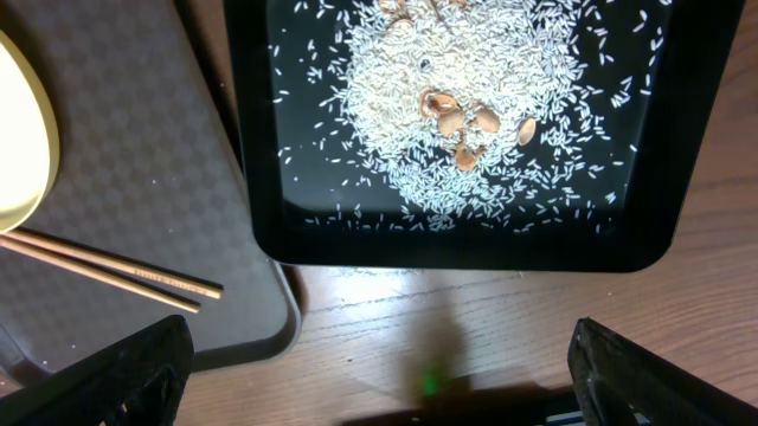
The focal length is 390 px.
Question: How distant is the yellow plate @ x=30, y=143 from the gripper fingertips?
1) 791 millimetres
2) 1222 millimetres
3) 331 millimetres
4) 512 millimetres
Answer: 3)

